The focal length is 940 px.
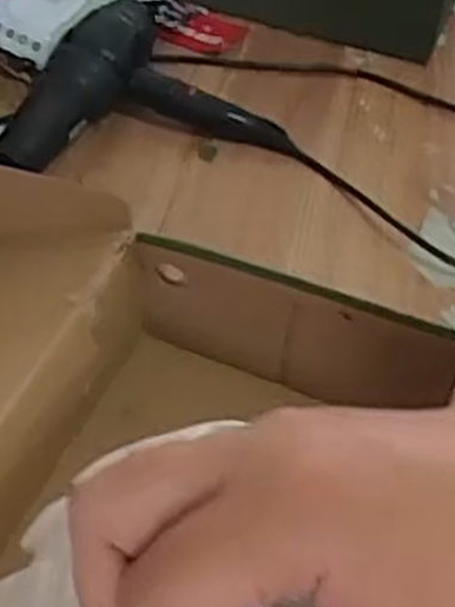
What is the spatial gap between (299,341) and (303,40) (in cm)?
50.1

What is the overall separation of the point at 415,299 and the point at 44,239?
32.9 cm

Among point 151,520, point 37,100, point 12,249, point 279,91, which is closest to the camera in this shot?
point 151,520

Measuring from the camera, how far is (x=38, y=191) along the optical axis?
0.71 metres

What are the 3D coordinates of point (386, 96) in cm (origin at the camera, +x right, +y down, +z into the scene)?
(16.8, -22.0, 99.5)

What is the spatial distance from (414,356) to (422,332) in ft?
0.08

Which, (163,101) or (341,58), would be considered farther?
(341,58)

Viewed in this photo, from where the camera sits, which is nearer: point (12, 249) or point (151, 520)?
point (151, 520)

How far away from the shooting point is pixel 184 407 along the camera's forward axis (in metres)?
0.79

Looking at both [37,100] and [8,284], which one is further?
[37,100]

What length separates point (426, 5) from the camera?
109.5 centimetres

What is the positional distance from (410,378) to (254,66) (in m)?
0.48

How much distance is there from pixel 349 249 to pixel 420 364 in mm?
219

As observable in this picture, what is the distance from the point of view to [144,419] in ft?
2.54

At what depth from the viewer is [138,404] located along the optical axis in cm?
77.6

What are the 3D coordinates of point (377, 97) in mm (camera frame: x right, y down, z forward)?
(159, -218, 991)

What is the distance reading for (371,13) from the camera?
1105 mm

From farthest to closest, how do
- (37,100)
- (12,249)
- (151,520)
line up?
1. (37,100)
2. (12,249)
3. (151,520)

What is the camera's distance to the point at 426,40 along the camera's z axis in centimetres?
114.9

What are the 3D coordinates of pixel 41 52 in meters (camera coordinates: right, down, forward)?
(-0.193, -0.261, 0.955)

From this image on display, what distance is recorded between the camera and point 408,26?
3.688ft

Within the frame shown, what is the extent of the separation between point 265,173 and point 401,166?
0.13 meters

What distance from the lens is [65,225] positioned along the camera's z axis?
2.341ft
